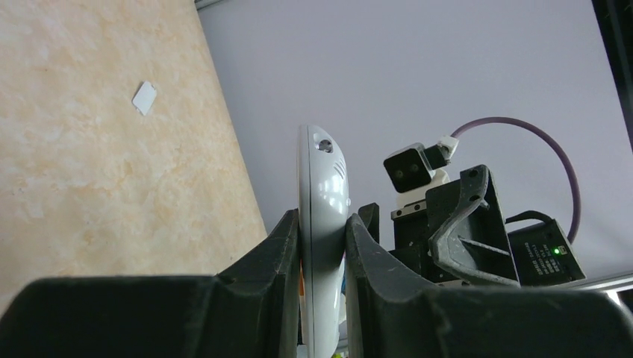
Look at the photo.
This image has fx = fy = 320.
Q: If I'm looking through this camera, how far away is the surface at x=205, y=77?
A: 74.5 centimetres
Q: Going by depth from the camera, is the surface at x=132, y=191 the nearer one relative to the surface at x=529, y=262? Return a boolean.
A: false
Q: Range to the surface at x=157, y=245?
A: 42.4 centimetres
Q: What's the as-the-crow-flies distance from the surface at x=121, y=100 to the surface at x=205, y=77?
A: 33.5 centimetres
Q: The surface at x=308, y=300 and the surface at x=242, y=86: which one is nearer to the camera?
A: the surface at x=308, y=300
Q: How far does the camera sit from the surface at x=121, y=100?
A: 43.5 centimetres
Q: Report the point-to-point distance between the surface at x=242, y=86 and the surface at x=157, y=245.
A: 57.3 centimetres
